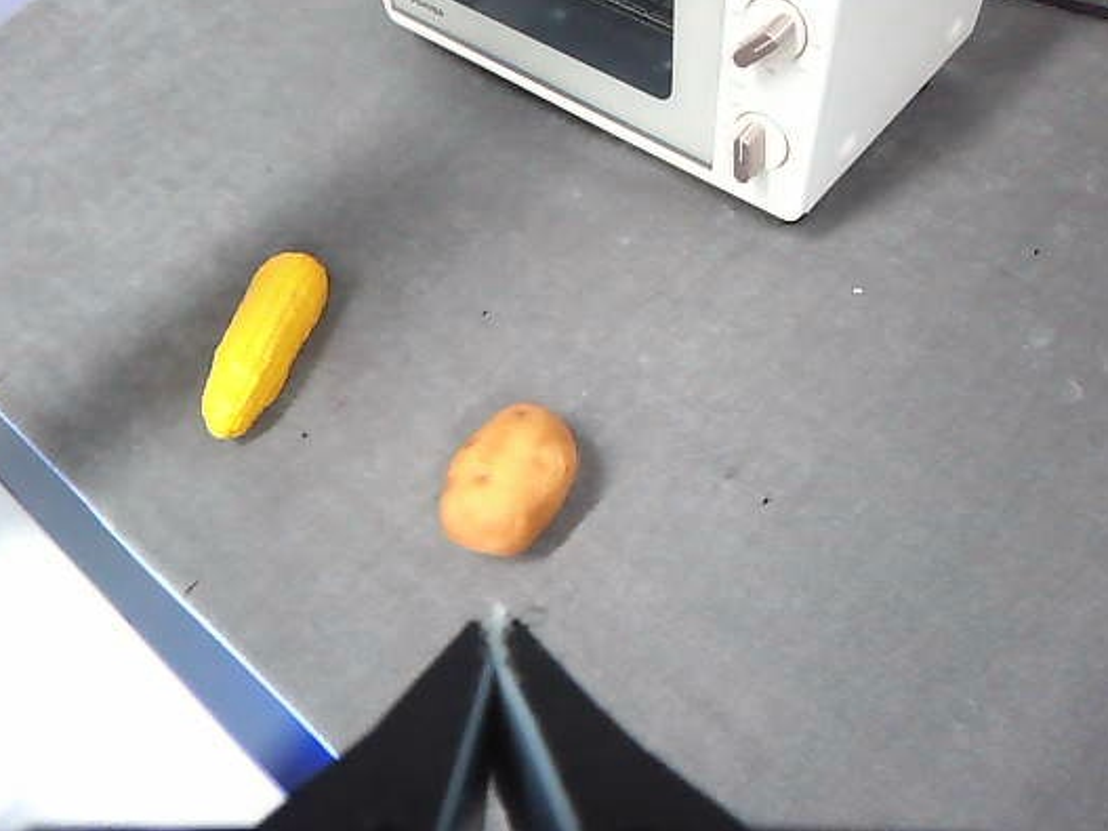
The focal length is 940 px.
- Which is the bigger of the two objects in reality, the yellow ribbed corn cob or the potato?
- The yellow ribbed corn cob.
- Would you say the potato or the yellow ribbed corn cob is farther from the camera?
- The yellow ribbed corn cob.
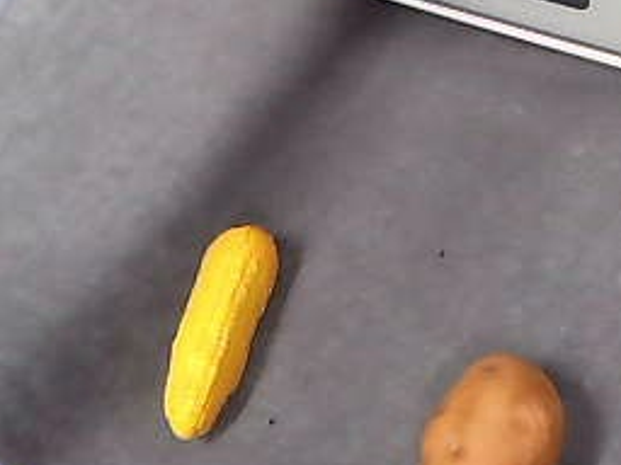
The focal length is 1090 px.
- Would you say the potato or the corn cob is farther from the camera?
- The corn cob.
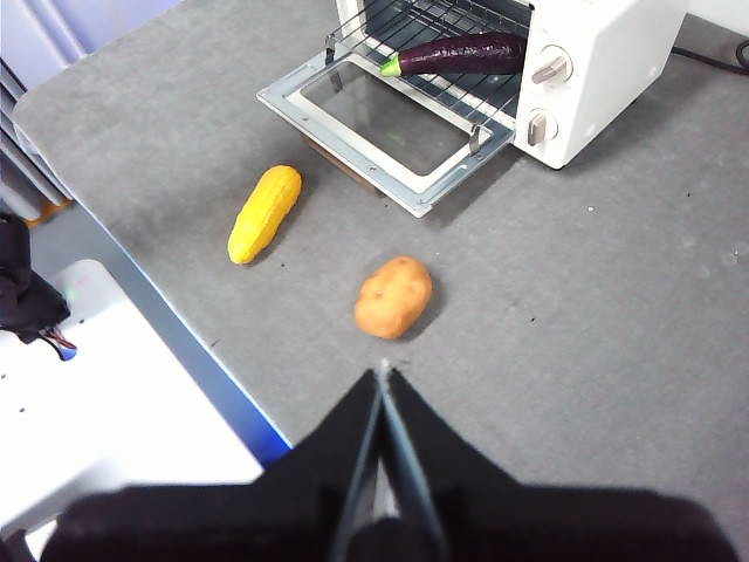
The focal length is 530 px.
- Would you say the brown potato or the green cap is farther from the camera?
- The green cap.
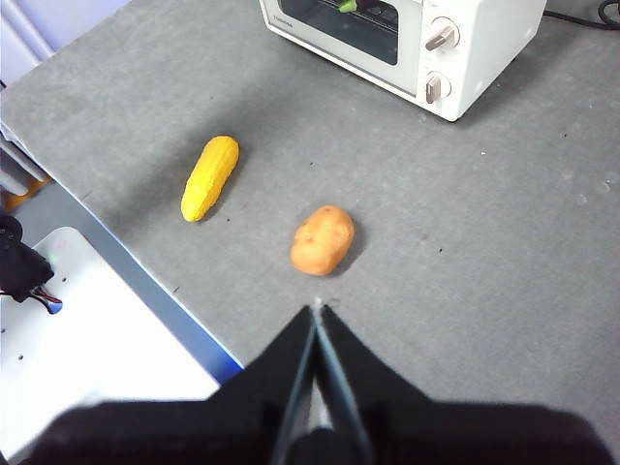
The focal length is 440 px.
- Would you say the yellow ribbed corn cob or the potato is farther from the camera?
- The yellow ribbed corn cob.
